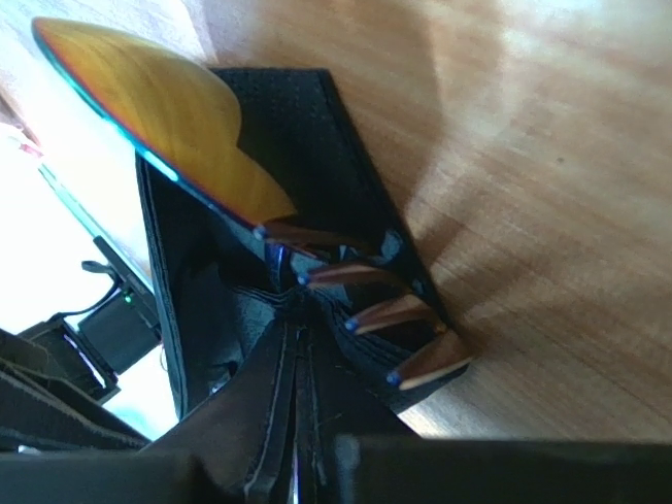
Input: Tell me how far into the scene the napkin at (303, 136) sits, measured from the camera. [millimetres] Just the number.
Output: 87
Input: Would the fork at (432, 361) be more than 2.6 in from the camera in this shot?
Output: Yes
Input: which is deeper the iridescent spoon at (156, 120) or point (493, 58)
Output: iridescent spoon at (156, 120)
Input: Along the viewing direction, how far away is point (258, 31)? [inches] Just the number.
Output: 3.2
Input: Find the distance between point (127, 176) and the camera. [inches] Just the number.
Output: 10.5
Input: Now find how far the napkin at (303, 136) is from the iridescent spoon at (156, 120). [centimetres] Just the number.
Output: 1.9
